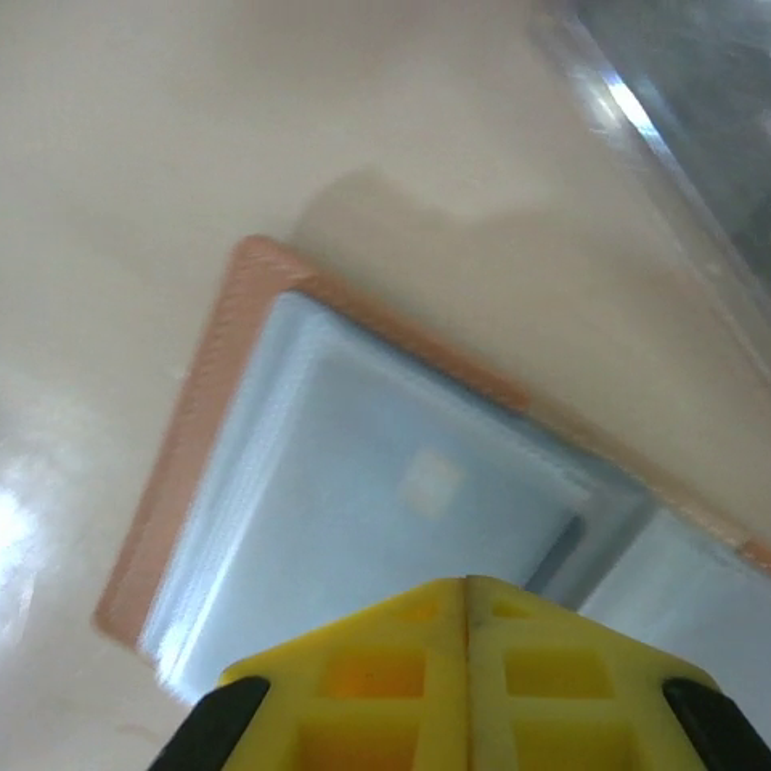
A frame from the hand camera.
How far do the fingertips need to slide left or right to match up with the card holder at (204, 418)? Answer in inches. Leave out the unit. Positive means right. -2.1
